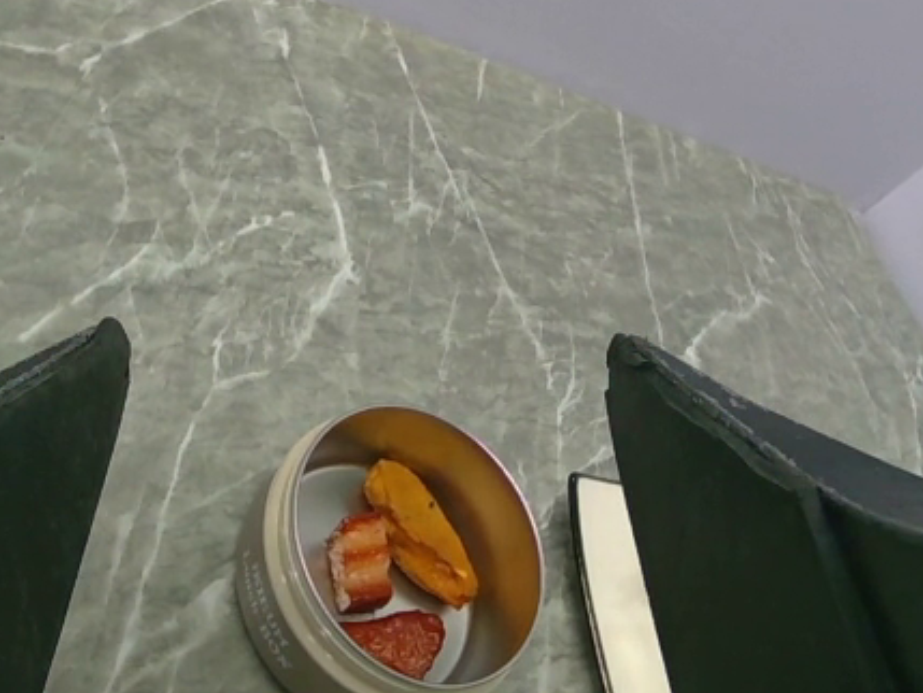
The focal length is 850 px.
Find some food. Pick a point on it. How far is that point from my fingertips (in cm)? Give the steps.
Where the fingertips would meet: pixel (363, 349), depth ≈ 14.9 cm
Food: pixel (427, 549), depth ≈ 35.0 cm
Forward = object depth − fingertip depth = 35.0 − 14.9 = 20.1 cm
Right of the fingertips ≈ 1.8 cm
Down from the fingertips ≈ 10.8 cm
Distance = √(forward² + right² + down²) = √(20.1² + 1.8² + 10.8²) = 22.9 cm
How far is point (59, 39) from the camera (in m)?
0.462
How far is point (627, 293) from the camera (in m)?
0.583
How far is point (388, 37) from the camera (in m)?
0.636
